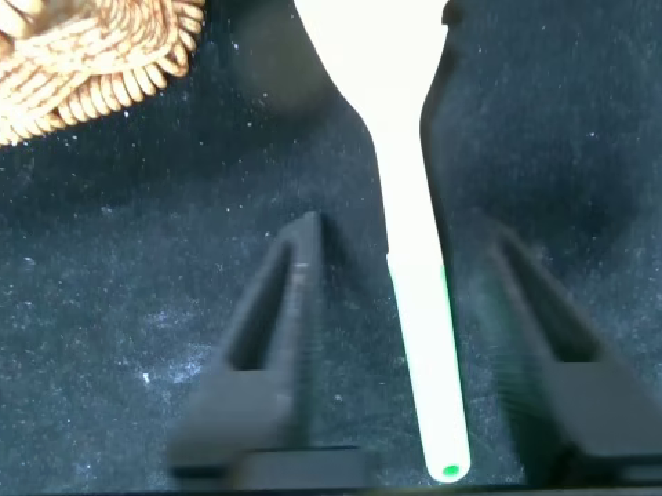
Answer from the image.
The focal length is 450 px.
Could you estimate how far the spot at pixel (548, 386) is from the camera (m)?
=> 0.07 meters
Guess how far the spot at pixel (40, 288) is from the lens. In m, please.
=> 0.13 meters
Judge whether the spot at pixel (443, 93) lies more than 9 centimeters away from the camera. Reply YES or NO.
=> YES
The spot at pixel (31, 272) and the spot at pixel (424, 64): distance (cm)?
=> 12 centimeters
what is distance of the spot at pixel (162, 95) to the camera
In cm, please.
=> 11 centimeters
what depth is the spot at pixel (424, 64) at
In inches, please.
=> 4 inches
